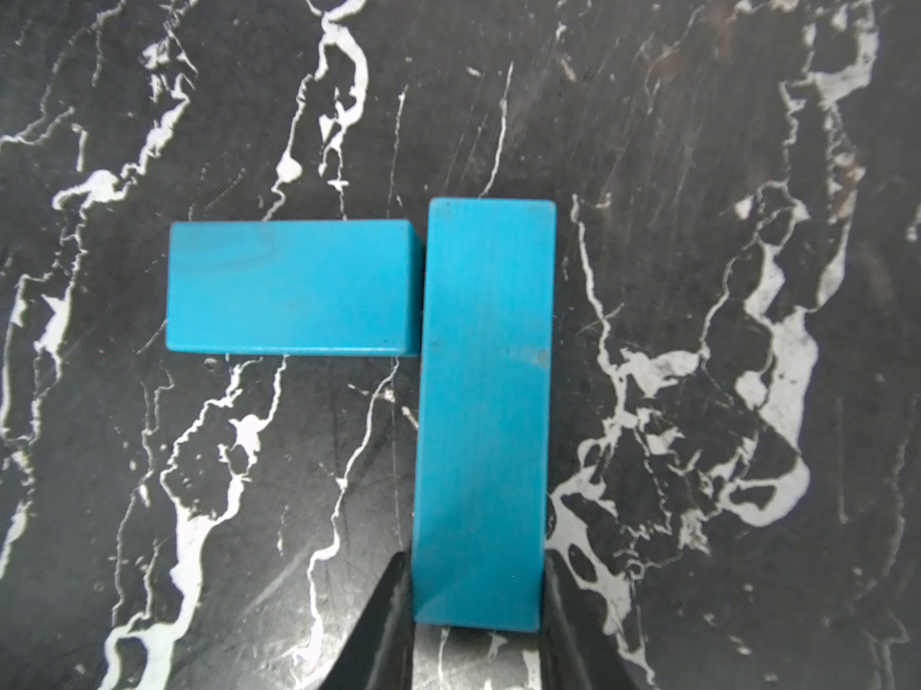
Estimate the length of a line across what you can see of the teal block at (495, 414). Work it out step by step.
Actual span ≈ 2.7 cm
Edge pixels: (419, 412), (548, 416)
Span in the image = √((548 − 419)² + (416 − 412)²) = 129 px
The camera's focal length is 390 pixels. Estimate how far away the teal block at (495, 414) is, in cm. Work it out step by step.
Distance from the camera = focal length × actual span / span in the image = 390 × 2.7 / 129 = 8.2 cm
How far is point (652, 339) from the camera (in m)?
0.096
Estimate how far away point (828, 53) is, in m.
0.098
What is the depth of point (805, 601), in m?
0.091
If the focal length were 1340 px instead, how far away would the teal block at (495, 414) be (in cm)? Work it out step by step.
Distance from the camera = focal length × actual span / span in the image = 1340 × 2.7 / 129 = 28.0 cm
